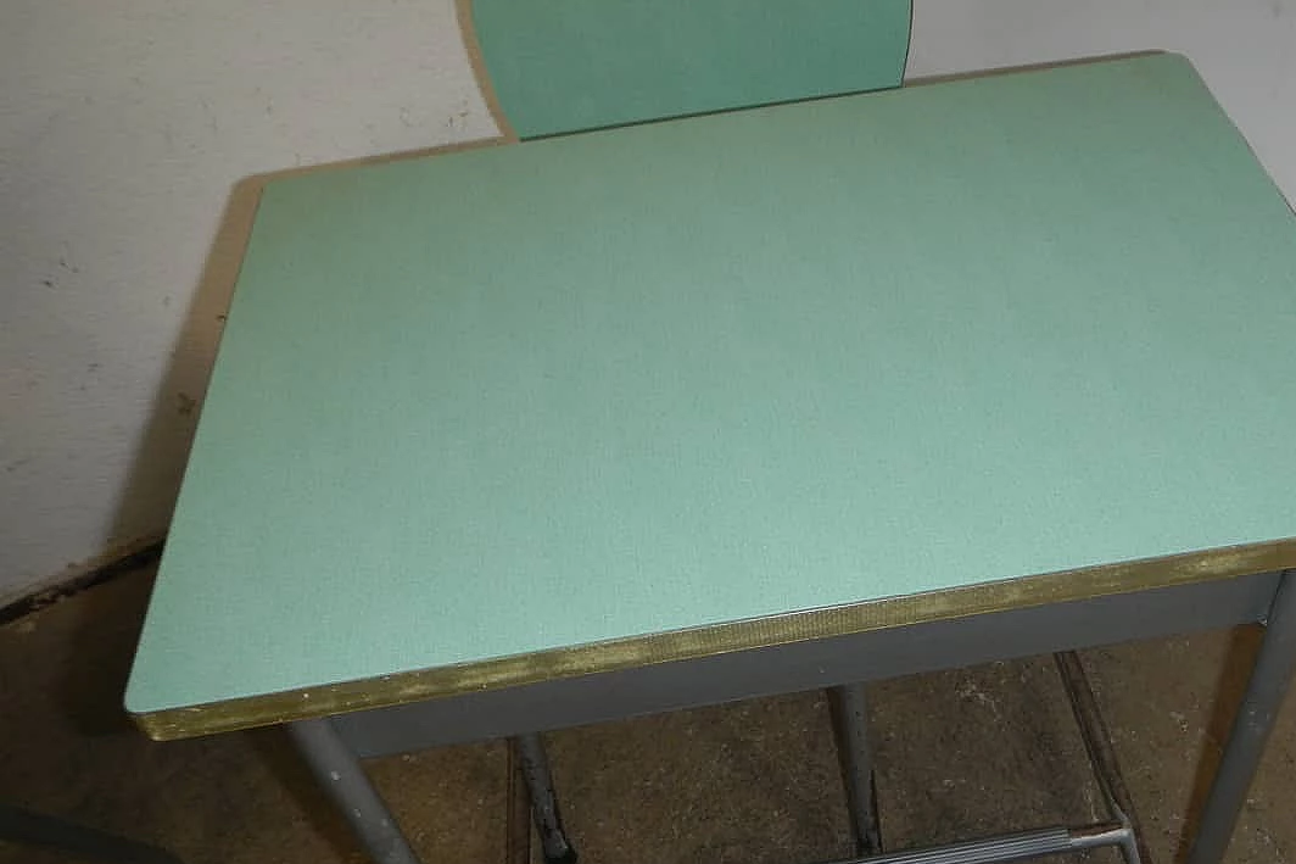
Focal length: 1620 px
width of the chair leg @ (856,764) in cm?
2.7
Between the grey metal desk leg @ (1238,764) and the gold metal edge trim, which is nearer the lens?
gold metal edge trim
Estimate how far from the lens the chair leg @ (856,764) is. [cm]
139.4
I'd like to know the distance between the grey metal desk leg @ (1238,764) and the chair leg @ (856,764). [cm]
38.6
